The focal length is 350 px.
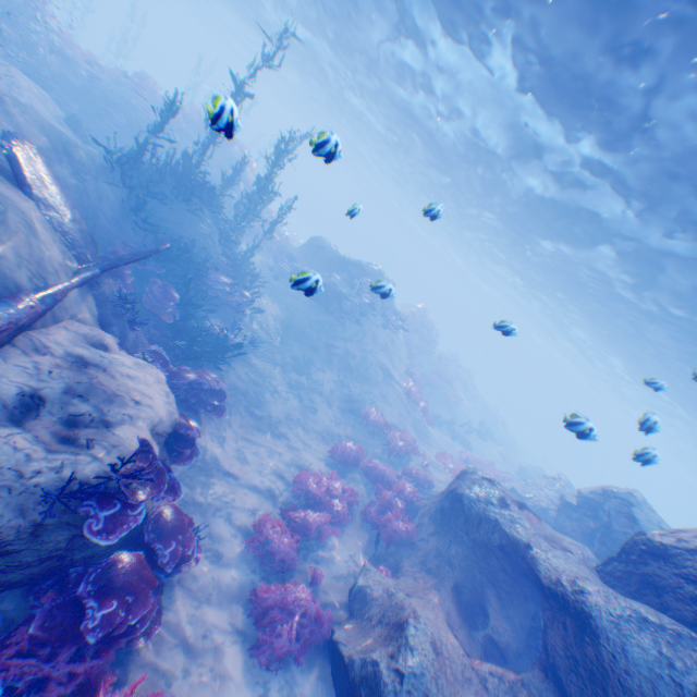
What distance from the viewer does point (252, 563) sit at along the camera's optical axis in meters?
7.88

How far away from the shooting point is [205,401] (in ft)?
33.0

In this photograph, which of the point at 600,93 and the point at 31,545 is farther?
the point at 600,93

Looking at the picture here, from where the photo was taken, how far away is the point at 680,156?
9.63 meters

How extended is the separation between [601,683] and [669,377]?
27.3 meters

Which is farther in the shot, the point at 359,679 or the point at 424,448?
the point at 424,448

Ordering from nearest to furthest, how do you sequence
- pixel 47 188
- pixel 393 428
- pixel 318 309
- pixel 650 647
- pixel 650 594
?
pixel 650 647, pixel 650 594, pixel 47 188, pixel 393 428, pixel 318 309

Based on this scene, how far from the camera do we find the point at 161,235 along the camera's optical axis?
11.3 meters

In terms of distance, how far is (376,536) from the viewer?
10.3 metres

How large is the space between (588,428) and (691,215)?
9241 millimetres

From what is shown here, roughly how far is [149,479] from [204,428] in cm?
486

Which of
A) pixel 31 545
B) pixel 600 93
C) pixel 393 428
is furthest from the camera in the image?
pixel 393 428

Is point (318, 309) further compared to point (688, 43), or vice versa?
point (318, 309)

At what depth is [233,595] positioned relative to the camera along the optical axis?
23.4ft

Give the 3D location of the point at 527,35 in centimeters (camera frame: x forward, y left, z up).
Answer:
(1017, -523, 914)

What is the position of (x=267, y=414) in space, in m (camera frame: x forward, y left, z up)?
(12.84, 2.99, -2.43)

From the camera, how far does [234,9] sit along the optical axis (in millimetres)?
32156

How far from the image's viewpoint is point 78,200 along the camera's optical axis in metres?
9.29

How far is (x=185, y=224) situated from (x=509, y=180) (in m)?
16.2

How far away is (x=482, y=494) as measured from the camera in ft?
31.7

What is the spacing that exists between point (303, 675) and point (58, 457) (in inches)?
226

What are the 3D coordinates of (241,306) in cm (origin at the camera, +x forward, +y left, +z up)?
(1454, 448, 175)

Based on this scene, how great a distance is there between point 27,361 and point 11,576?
295 centimetres
